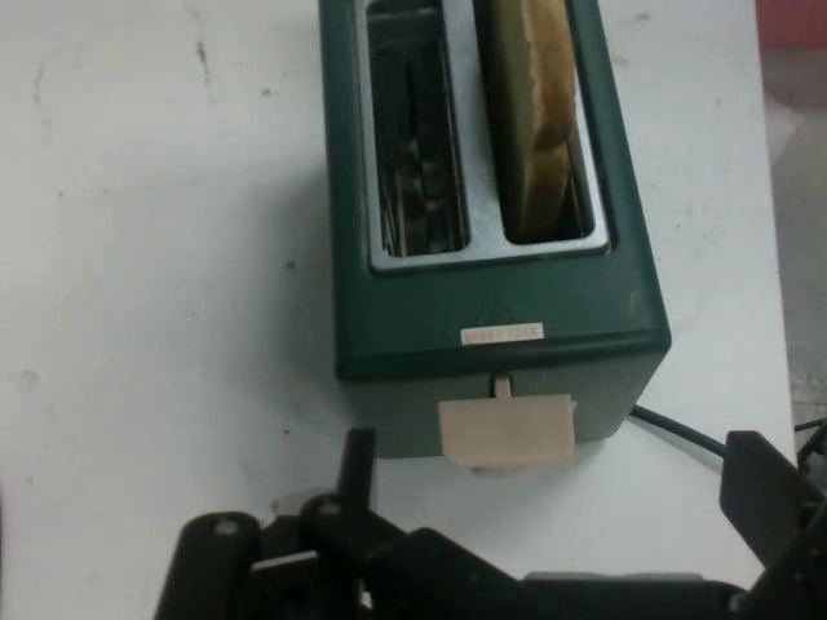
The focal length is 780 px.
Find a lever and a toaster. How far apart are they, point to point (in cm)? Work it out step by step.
Lever: at (507, 430), depth ≈ 31.1 cm
Toaster: at (498, 304), depth ≈ 29.7 cm
Gap in the image plane ≈ 5.1 cm
Depth gap = 31.1 − 29.7 = 1.4 cm
Distance = √(gap in the image plane² + depth gap²) = √(5.1² + 1.4²) = 5.3 cm
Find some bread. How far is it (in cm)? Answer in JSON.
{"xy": [542, 97], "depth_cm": 28.0}
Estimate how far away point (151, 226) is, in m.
0.512
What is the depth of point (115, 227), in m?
0.514
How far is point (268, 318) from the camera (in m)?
0.481
